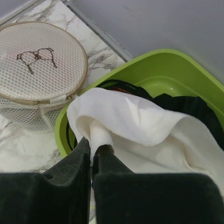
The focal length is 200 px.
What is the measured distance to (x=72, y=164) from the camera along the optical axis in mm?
88

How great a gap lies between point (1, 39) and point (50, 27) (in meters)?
0.080

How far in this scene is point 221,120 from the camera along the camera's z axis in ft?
1.216

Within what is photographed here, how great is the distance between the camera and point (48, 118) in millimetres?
378

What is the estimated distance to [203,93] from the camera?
372 mm

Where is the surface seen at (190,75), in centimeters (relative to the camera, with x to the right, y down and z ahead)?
(14.1, -6.6, 37.1)

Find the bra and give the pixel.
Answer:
(136, 121)

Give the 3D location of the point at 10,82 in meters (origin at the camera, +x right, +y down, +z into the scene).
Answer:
(-0.139, -0.040, 0.268)

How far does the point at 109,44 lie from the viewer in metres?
0.486

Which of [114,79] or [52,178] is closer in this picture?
[52,178]

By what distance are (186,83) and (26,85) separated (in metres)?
0.285

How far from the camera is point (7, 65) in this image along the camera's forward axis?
10.90 inches

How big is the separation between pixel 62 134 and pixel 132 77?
169 millimetres

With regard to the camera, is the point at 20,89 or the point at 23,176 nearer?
the point at 23,176

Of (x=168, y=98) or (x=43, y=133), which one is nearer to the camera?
(x=168, y=98)

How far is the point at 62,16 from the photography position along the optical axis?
0.502 meters

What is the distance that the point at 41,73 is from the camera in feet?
0.943

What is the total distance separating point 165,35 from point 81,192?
370 millimetres
